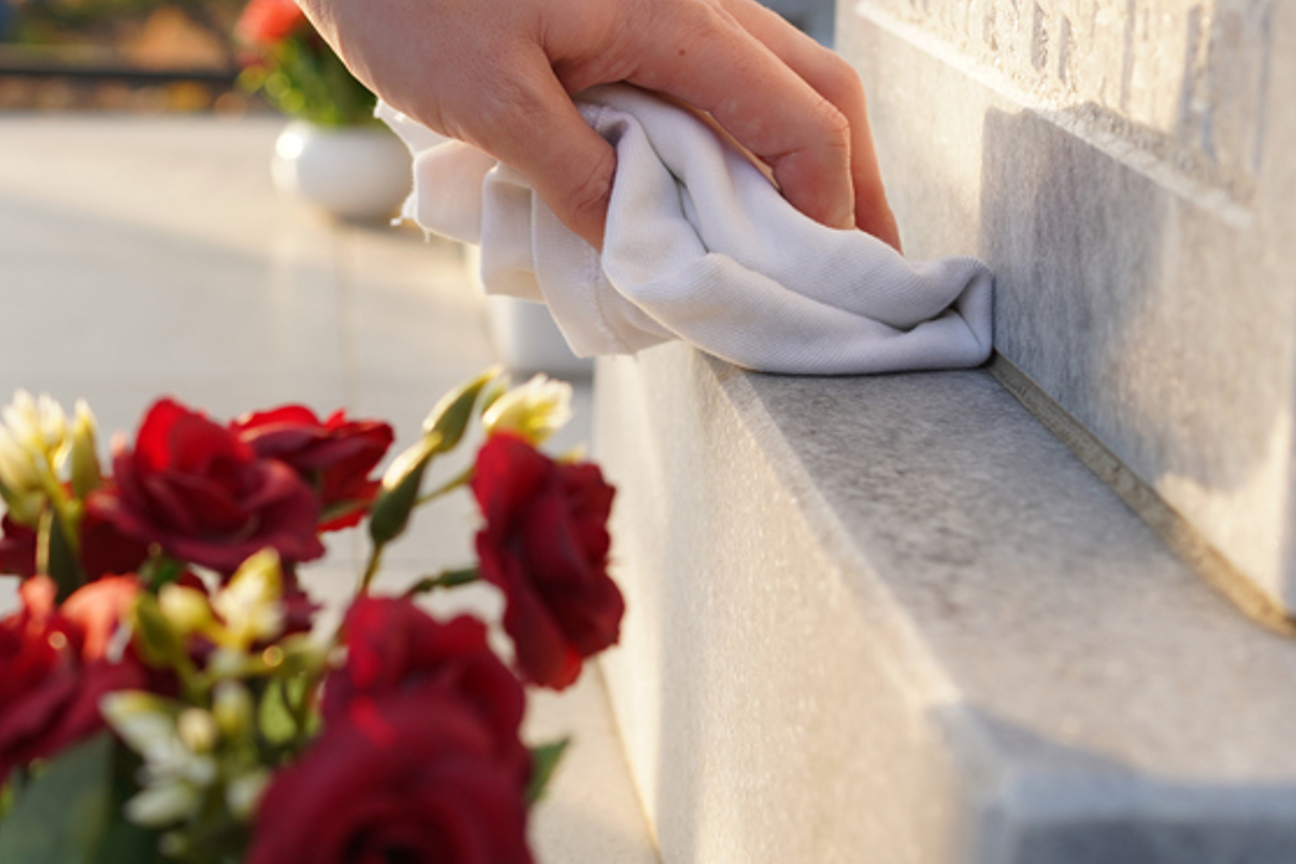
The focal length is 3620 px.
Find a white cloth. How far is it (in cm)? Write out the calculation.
Position in the image: (695, 254)
Opposite edges: (412, 175), (985, 337)
Size in the image = √((985 - 412)² + (337 - 175)²) = 595 px
True size ≈ 15.5 cm
Distance from the camera = focal length · true size / size in the image = 3620 · 15.5 / 595 = 94.3 cm
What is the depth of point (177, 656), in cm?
77.9
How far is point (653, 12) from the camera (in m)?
0.92
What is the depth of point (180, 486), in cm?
79.8
